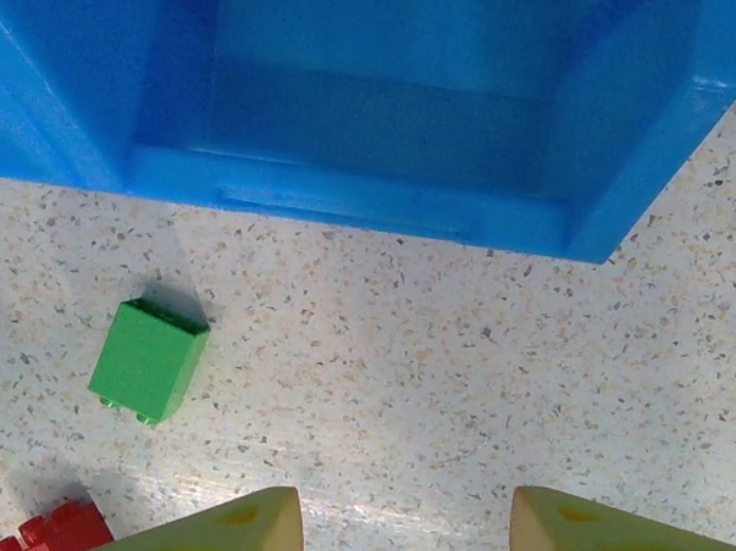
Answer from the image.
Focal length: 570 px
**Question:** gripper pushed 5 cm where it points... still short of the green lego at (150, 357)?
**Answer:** yes

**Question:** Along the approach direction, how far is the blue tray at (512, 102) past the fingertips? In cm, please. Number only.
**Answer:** 14.9

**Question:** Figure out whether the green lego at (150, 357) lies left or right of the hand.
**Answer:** left

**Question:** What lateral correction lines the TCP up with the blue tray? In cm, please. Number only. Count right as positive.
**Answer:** 4.0

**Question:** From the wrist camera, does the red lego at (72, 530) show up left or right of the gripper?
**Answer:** left

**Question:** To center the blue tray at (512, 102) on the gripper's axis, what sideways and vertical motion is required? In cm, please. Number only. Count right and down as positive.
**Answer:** (4.0, -4.8)

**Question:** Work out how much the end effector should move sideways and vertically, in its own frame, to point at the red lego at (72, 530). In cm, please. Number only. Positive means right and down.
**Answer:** (-13.1, 10.7)

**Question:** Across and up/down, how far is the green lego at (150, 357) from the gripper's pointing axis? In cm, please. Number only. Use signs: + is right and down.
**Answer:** (-9.5, 3.9)

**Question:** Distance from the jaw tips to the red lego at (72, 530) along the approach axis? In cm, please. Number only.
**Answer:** 9.2

